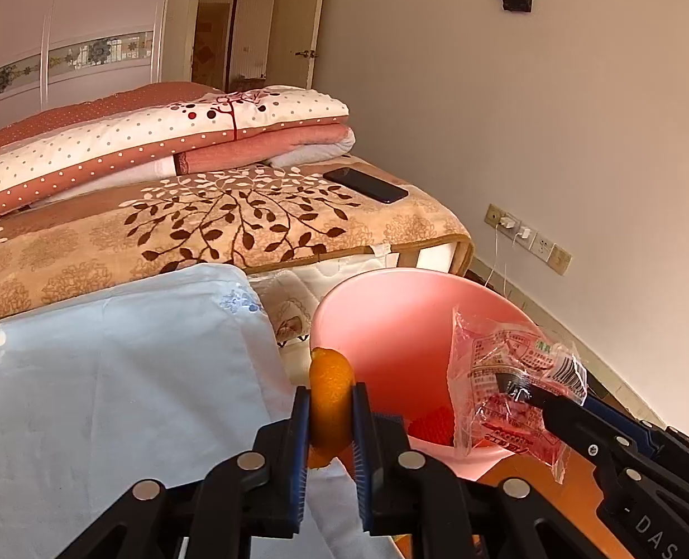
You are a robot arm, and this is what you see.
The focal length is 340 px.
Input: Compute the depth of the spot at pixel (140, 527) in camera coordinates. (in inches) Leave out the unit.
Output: 1.8
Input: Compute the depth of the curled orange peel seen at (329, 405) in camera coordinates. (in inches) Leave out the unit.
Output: 4.2
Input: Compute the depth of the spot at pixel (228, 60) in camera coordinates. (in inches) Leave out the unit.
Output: 110.1
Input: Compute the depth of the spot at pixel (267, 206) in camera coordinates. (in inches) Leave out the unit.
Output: 19.6
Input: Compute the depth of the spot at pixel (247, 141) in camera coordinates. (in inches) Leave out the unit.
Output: 23.7
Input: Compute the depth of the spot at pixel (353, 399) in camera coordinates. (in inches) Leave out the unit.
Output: 4.2
